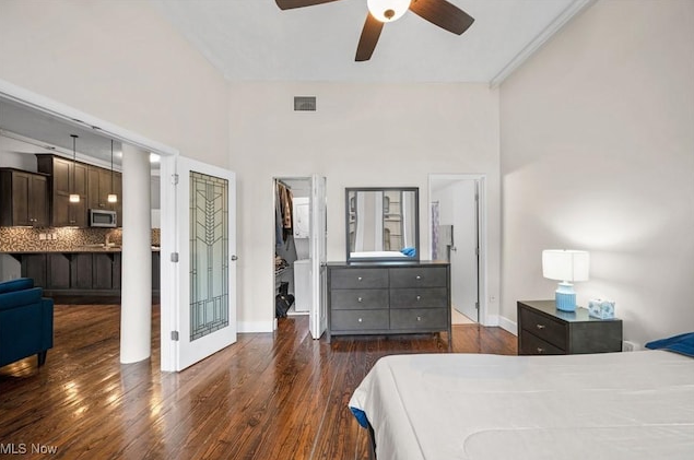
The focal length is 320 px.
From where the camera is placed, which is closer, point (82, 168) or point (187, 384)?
point (187, 384)

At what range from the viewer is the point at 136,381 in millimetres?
2754

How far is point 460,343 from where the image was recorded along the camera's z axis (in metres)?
3.65

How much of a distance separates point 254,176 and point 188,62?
1415 mm

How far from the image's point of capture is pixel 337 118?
4.20 m

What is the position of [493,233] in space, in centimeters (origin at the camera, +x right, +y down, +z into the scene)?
(193, 4, 423)

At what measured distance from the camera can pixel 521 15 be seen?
295 centimetres

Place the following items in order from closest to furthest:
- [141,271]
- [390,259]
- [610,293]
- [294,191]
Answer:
[610,293] < [141,271] < [390,259] < [294,191]

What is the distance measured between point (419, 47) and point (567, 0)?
1311mm

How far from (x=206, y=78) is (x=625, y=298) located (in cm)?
450

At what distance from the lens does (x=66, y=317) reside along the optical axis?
16.1 feet

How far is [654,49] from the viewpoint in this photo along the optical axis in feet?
7.08

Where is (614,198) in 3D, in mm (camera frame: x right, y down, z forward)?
(2073, -246, 2483)

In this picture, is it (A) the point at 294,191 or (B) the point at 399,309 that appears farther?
(A) the point at 294,191

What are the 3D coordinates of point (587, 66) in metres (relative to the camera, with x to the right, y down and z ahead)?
(2.05, -1.40, 2.74)

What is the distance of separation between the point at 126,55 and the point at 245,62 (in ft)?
4.90

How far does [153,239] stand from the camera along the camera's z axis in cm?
712

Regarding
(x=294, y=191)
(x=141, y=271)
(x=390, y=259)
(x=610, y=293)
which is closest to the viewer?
(x=610, y=293)

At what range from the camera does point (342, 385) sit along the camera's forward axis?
266cm

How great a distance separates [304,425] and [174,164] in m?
2.50

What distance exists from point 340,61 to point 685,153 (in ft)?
10.3

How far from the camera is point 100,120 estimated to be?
7.19 ft

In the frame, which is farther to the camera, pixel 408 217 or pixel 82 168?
pixel 82 168
